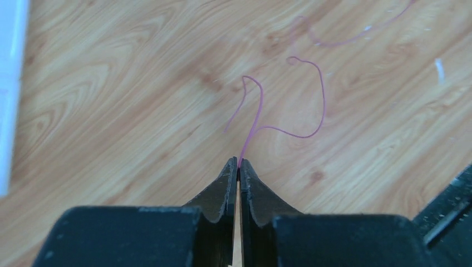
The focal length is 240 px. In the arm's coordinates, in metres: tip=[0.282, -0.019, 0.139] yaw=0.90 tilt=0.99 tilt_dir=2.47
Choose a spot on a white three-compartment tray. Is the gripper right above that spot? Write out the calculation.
White three-compartment tray: at (16, 34)
Where the gripper would land: (238, 161)
Error right in the image ≈ -0.230 m
Error up in the image ≈ 0.129 m
Image right, in the arm's axes = (cos(yaw), sin(yaw)) = (cos(0.90), sin(0.90)) = (0.622, 0.783)
Image up, in the arm's axes = (-sin(yaw), cos(yaw)) = (-0.783, 0.622)
Move = error right · image right + error up · image up = -0.230 · (0.622, 0.783) + 0.129 · (-0.783, 0.622) = (-0.244, -0.100) m
New position = tip + move = (0.282, -0.019) + (-0.244, -0.100) = (0.038, -0.119) m
Distance to move = √((-0.244)² + (-0.100)²) = 0.264 m
Lined up (within 0.02 m)? 0.264 ≥ 0.02, so no
